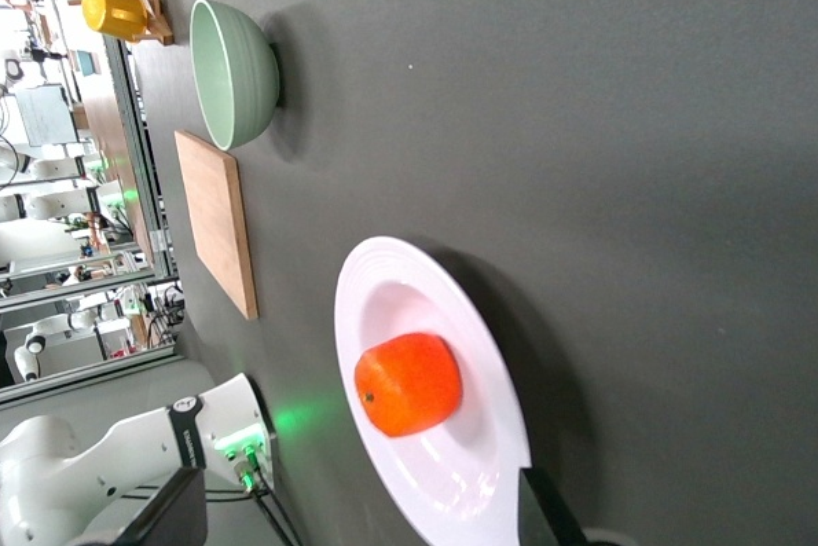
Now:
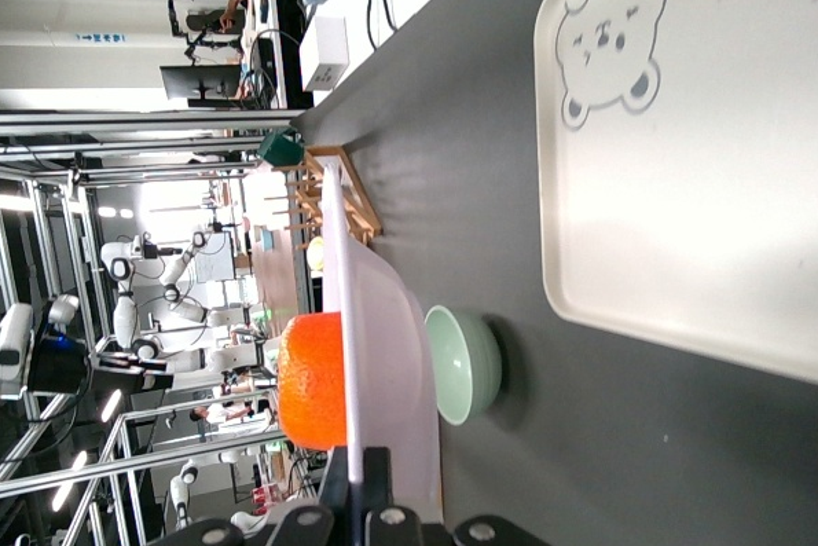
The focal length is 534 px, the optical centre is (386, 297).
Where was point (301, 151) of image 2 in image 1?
out of view
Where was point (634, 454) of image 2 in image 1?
[388, 112]
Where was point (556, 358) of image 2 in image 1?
[321, 35]
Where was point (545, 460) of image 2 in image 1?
[320, 175]
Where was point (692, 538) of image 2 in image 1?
[435, 183]
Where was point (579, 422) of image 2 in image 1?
[343, 106]
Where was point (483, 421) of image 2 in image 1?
[271, 164]
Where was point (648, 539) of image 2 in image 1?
[402, 211]
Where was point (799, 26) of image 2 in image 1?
out of view
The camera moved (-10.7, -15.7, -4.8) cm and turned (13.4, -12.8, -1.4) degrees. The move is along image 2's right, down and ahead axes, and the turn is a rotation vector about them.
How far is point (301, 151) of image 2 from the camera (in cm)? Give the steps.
In image 1: out of view, so can't triangulate
Depth ≈ 111.8 cm
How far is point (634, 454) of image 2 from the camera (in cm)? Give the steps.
In image 1: (388, 112)
Lens distortion: small
Corrected for the turn = (388, 112) rotated by (-13.4, 12.8, 1.4) degrees = (510, 243)
Shift in y = 243 − 454 = -211 px
Pixels from centre = 243 − 297 = -54 px
Depth = (focal length × move down − pixels from centre × move ahead) / shift = (534 × (-15.7) − (-54) × (-4.8)) / (-211) = (-8383.8 − 259.2) / (-211) = -8643 / (-211) = 41.0 cm
